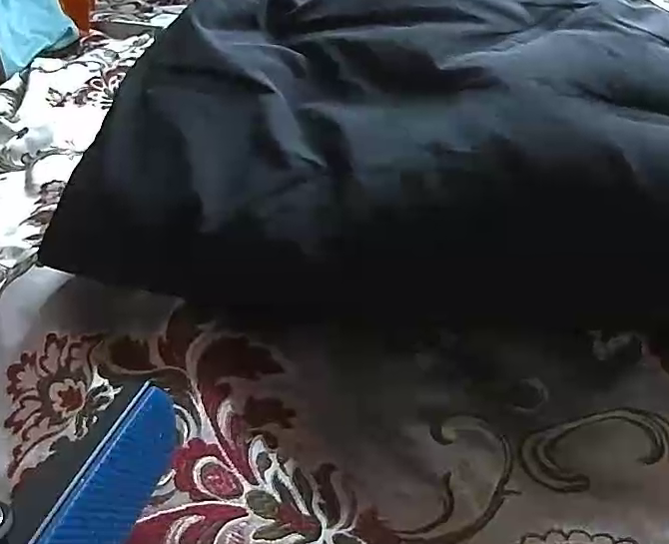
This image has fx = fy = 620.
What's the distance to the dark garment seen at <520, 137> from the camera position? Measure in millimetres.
About 243 mm

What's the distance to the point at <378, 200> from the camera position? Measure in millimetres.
About 247 mm

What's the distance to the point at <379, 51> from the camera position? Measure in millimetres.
About 296 mm

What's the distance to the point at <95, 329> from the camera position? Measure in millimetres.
About 276 mm

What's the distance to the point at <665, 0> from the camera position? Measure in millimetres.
About 904 mm

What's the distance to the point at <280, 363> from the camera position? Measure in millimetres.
About 276 mm

